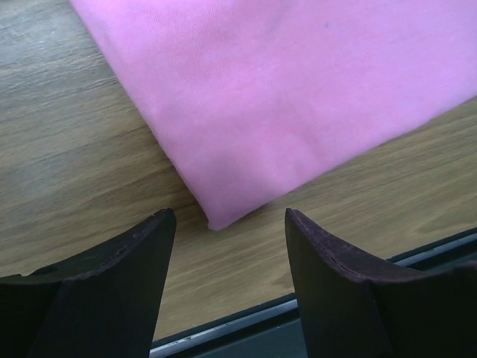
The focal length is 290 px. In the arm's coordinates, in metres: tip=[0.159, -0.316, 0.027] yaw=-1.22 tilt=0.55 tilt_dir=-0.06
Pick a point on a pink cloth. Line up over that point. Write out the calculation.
Pink cloth: pixel (258, 93)
Where the gripper would land: (227, 210)
Offset right in the picture ≈ 0.016 m
Offset up in the picture ≈ 0.059 m
Picture right, in the arm's axes = (cos(yaw), sin(yaw)) = (cos(-1.22), sin(-1.22)) = (0.344, -0.939)
Picture up, in the arm's axes = (-sin(yaw), cos(yaw)) = (0.939, 0.344)
Move = offset right × picture right + offset up × picture up = 0.016 × (0.344, -0.939) + 0.059 × (0.939, 0.344) = (0.061, 0.005) m
New position = tip + move = (0.159, -0.316) + (0.061, 0.005) = (0.220, -0.311) m
Length of the move = √(0.061² + 0.005²) = 0.061 m
Already lined up (within 0.02 m)? 0.061 ≥ 0.02, so no
